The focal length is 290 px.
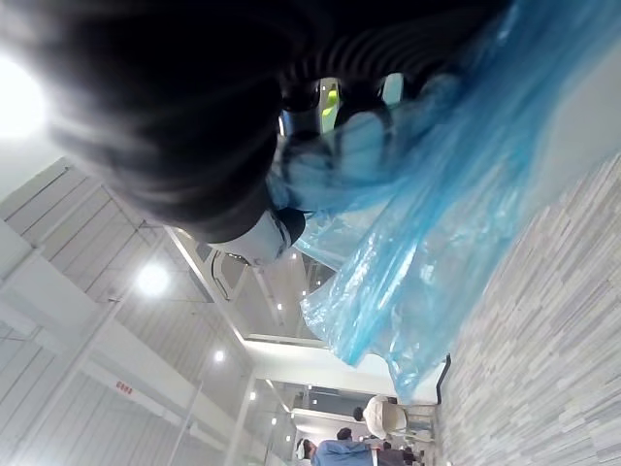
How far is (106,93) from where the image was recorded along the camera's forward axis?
0.136 feet

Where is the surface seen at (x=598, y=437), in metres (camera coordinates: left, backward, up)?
(-1.017, -0.961, -0.661)

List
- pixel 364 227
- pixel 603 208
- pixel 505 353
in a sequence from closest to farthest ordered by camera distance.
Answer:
pixel 364 227 < pixel 603 208 < pixel 505 353

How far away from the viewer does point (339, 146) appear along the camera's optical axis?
0.328 feet

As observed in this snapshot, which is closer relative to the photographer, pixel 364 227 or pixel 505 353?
pixel 364 227

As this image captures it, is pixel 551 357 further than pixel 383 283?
Yes

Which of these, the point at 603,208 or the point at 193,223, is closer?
the point at 193,223

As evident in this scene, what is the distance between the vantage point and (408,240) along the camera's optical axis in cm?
10.7

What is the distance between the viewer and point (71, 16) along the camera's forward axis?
0.116 ft

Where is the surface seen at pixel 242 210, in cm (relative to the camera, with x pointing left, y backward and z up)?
(1.4, -7.0, 0.8)

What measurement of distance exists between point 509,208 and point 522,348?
183.1 cm

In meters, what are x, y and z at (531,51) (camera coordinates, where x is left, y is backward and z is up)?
(-0.061, -0.076, 0.051)

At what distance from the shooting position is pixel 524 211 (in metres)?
0.105

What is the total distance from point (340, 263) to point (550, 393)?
5.380 feet

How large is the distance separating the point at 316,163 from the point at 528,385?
1857 millimetres

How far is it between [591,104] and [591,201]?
4.628ft

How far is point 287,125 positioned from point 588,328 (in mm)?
1464

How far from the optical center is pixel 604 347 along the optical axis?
979mm

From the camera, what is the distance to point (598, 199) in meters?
1.046

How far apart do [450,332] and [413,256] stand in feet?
0.151

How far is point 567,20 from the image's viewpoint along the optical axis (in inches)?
2.81

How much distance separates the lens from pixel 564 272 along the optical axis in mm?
1212

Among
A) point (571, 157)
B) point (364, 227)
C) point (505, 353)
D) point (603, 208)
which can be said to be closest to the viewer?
point (571, 157)
